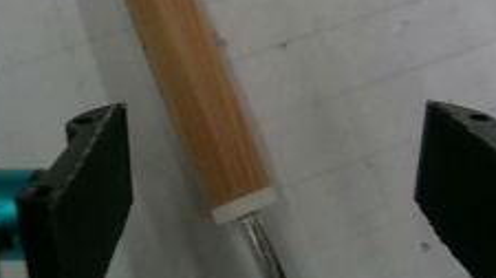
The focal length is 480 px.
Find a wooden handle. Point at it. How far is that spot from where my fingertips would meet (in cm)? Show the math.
Where the fingertips would meet: at (262, 144), depth ~ 11.2 cm
Wooden handle: at (188, 65), depth ~ 11.8 cm
Forward = object depth - fingertip depth = 11.8 - 11.2 = 0.6 cm
Right of the fingertips ~ -1.8 cm
Down from the fingertips ~ -1.9 cm
Total distance = sqrt(forward**2 + right**2 + down**2) = sqrt(0.6**2 + (-1.8)**2 + (-1.9)**2) = 2.7 cm
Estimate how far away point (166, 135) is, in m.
0.136
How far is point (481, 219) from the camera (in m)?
0.082
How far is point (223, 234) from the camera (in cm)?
13.1
